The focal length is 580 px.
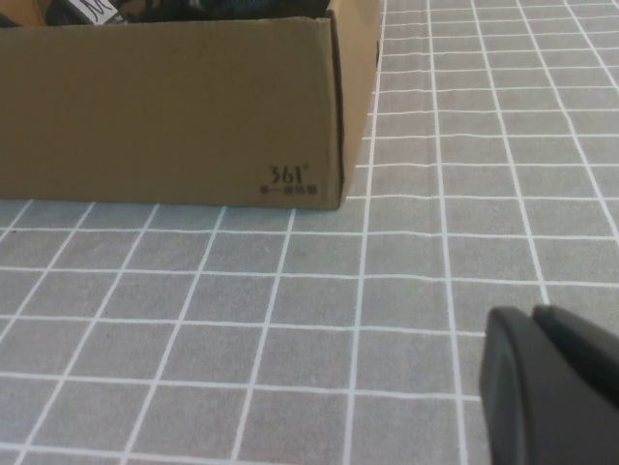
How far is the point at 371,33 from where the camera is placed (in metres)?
0.47

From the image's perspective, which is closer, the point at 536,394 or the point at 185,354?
the point at 536,394

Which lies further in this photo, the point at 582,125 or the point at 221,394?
the point at 582,125

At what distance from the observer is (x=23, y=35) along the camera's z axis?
0.33 meters

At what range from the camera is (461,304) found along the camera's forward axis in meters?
0.31

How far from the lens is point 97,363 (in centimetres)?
29.7

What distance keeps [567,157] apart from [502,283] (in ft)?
0.47

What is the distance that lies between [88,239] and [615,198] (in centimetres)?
33.5

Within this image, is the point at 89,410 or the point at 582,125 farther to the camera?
the point at 582,125

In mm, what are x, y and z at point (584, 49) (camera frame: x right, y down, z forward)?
(262, -175, 542)

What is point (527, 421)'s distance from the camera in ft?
0.26

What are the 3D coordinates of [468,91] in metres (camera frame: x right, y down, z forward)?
(0.141, -0.125, 0.495)

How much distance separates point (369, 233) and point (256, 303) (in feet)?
0.28

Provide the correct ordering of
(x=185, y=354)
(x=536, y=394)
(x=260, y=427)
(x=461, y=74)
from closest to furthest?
(x=536, y=394) → (x=260, y=427) → (x=185, y=354) → (x=461, y=74)

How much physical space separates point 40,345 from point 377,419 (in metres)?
0.18

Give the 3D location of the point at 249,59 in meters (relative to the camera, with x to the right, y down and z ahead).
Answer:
(-0.028, -0.096, 0.314)

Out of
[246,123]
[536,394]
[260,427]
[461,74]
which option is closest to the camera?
[536,394]

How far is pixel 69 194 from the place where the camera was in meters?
0.41

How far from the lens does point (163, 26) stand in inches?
12.21

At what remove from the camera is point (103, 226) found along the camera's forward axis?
1.274ft

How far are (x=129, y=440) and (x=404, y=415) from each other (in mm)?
123

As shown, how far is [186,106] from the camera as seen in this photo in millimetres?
341

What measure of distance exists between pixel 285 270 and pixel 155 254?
85 mm
